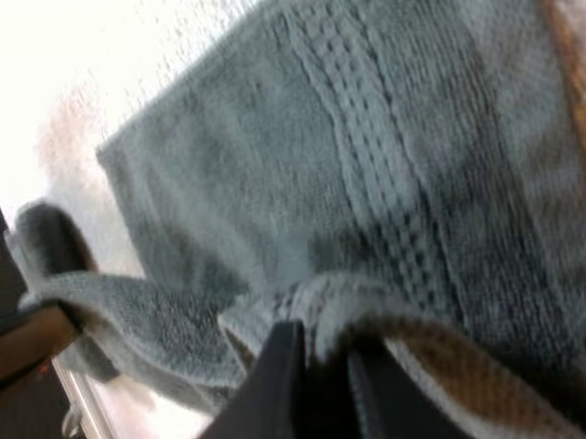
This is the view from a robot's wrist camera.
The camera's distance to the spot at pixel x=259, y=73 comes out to 20.5 cm.
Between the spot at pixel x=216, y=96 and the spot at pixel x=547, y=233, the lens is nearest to the spot at pixel x=547, y=233.
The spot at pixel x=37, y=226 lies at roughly 44.9 cm from the camera.
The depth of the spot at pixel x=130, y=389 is 48.4 cm.
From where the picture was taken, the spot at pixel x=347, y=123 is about 17.9 cm away.
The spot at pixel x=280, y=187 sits 21.8 cm from the camera.
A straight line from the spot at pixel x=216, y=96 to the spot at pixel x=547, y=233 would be 14.2 cm long.
